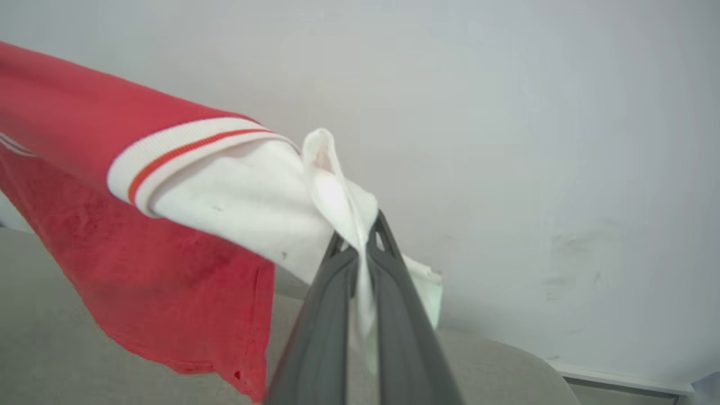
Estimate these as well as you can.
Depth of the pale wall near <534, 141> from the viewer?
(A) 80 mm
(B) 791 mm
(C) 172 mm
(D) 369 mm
(D)
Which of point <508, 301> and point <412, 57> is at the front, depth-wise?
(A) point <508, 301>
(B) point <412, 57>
(B)
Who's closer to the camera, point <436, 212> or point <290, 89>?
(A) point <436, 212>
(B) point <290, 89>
(B)
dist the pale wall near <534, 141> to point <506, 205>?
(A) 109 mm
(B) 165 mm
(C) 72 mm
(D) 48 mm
(A)
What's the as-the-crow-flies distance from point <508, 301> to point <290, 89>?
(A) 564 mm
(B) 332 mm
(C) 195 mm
(A)
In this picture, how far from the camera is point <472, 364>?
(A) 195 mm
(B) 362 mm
(B)
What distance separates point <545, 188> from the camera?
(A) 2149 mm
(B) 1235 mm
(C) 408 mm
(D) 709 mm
(C)
